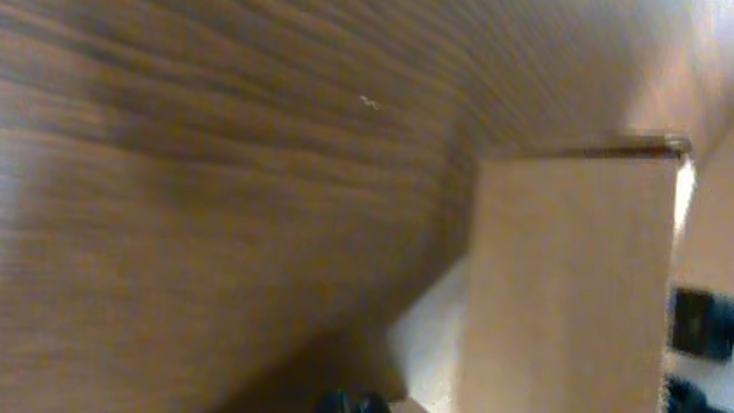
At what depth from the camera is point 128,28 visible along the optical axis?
93mm

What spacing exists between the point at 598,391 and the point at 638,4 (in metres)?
0.217

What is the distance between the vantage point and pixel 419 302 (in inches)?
9.95

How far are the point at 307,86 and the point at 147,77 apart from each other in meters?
0.040

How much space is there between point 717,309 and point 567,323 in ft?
0.982

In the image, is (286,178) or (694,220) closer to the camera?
(286,178)

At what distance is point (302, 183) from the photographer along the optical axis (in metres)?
0.149

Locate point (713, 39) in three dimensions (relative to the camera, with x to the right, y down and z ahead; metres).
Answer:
(0.248, -0.120, 0.406)

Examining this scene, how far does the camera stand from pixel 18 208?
9.5cm

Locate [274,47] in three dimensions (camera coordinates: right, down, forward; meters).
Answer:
(-0.019, -0.033, 0.118)

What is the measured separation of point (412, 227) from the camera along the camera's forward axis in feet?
0.686

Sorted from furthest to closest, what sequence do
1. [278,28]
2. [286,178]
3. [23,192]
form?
1. [286,178]
2. [278,28]
3. [23,192]

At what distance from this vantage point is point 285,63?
12.2cm

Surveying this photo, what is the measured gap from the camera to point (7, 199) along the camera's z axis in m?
0.093

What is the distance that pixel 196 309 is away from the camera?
143 millimetres

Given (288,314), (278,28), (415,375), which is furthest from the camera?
(415,375)

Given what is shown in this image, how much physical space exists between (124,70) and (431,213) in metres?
0.137

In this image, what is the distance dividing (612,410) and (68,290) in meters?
0.106

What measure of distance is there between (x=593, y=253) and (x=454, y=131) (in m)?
0.096

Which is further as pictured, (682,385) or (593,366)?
(682,385)

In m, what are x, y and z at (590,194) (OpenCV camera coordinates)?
(0.042, -0.002, 0.107)

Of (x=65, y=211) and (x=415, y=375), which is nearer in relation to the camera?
(x=65, y=211)

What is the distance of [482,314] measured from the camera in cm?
11.8
